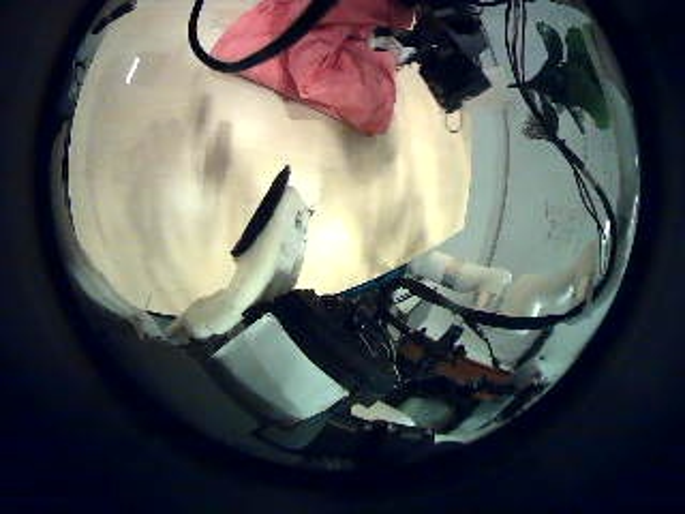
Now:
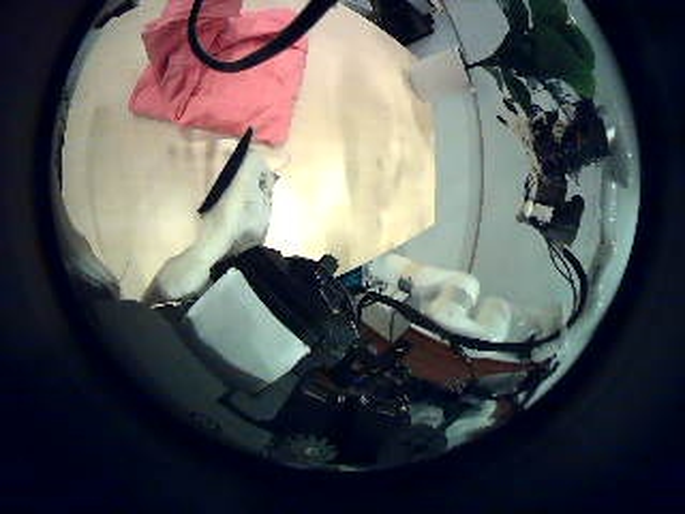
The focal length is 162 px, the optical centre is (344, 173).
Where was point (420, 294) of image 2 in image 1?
[462, 290]
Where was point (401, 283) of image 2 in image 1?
[445, 280]
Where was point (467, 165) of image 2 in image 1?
[493, 176]
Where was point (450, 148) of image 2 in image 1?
[478, 158]
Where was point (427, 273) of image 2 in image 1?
[469, 267]
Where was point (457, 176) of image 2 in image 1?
[481, 186]
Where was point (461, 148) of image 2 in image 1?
[488, 159]
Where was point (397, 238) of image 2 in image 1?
[438, 237]
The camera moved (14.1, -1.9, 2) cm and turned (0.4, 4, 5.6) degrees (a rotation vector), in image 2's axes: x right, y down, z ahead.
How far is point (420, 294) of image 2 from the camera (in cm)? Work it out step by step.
In image 1: (462, 290)
Lens distortion: too large to triangulate
Depth ≈ 31.0 cm
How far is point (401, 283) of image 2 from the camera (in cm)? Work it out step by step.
In image 1: (445, 280)
Lens distortion: too large to triangulate
Depth ≈ 36.4 cm
